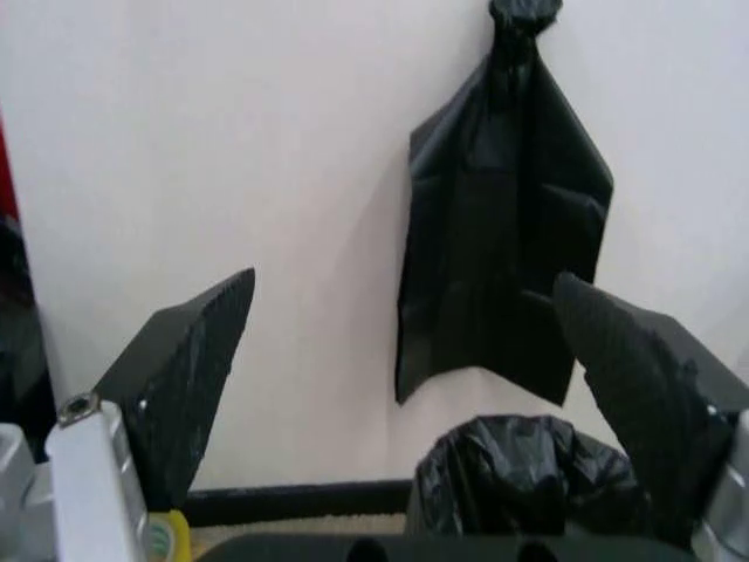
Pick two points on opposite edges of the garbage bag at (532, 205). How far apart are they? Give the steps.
True size ≈ 24.6 cm
Edge pixels: (412, 196), (606, 211)
Apparent size = √((606 - 412)² + (211 - 196)²) = 195 px
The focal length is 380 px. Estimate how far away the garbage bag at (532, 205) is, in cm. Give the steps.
Depth = focal length · true size / apparent size = 380 · 24.6 / 195 = 47.9 cm
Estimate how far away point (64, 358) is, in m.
0.503
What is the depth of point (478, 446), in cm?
40.5
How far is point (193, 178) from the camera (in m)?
0.469
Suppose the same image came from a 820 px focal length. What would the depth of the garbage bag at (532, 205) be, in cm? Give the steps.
Depth = focal length · true size / apparent size = 820 · 24.6 / 195 = 103.4 cm
